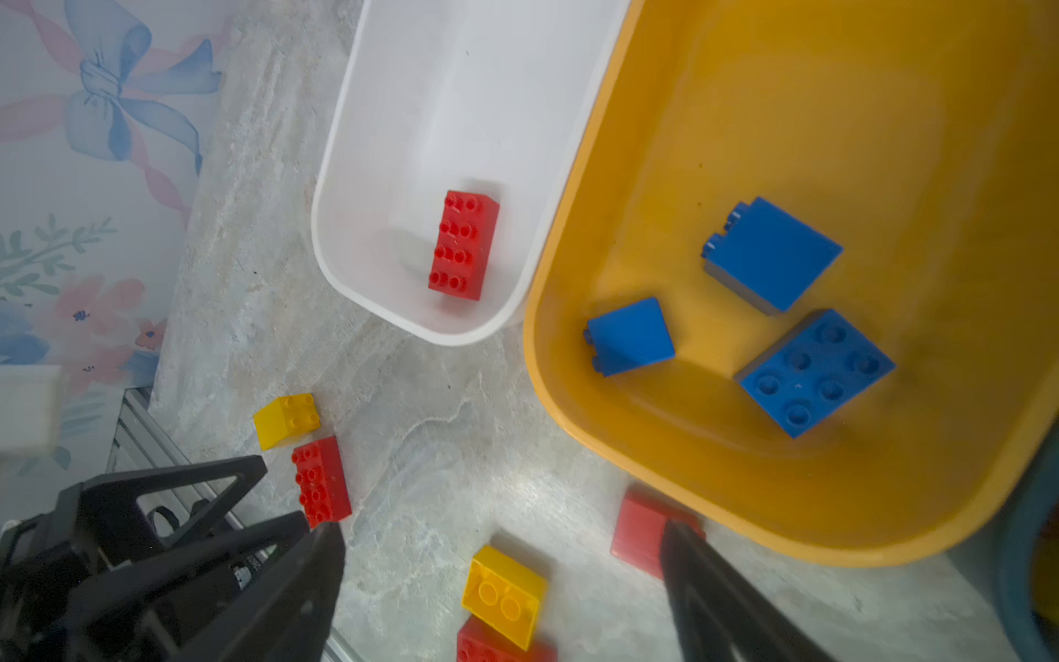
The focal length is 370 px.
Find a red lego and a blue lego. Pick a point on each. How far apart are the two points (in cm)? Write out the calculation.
Red lego: at (469, 217), depth ≈ 24.2 cm
Blue lego: at (770, 258), depth ≈ 15.9 cm
Gap across the image ≈ 14.3 cm
Depth gap = 24.2 - 15.9 = 8.3 cm
Total distance = √(gap across the image² + depth gap²) = √(14.3² + 8.3²) = 16.5 cm
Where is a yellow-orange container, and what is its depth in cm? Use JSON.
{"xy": [877, 113], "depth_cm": 17.0}
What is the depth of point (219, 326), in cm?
40.1
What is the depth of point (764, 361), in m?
0.171
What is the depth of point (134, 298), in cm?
46.2
